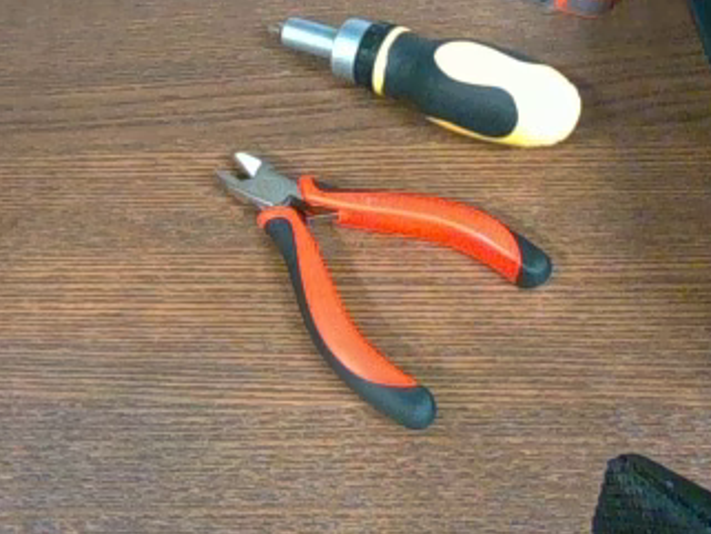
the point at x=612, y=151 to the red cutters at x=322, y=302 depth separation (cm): 4.2
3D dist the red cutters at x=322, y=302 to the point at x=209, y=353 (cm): 3.9
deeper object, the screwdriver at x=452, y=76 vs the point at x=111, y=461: screwdriver at x=452, y=76
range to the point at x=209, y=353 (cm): 21.7
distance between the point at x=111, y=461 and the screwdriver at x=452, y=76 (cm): 15.9
